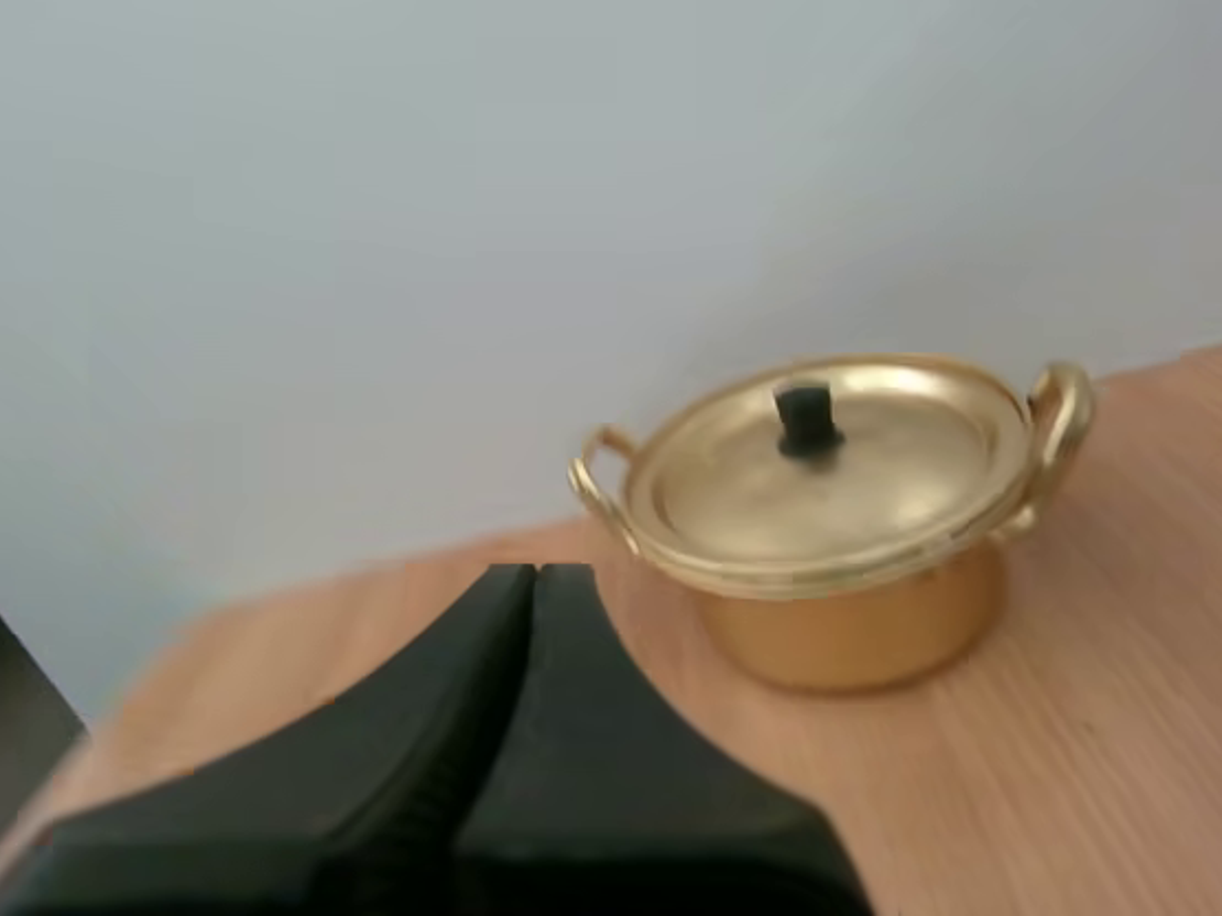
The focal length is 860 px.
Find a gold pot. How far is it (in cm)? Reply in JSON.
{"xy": [833, 498], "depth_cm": 31.8}
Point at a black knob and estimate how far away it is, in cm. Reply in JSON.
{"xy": [804, 404], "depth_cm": 33.8}
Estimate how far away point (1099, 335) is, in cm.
48.1
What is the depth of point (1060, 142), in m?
0.442
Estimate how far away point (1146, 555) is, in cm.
34.8
